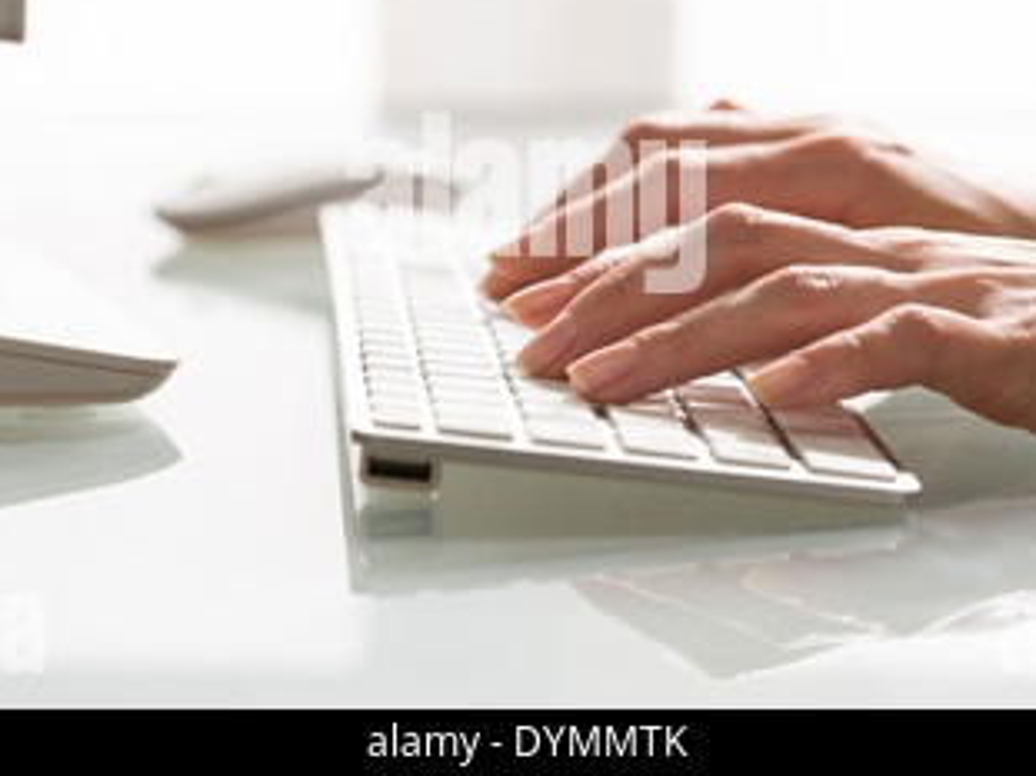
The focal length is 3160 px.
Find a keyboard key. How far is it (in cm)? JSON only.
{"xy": [834, 444], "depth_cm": 68.7}
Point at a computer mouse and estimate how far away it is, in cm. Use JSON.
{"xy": [301, 194], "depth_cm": 104.5}
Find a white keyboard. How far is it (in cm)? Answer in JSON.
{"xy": [518, 417], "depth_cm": 68.5}
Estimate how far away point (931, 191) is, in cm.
87.8
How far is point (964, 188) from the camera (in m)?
0.891
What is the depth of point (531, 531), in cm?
66.5
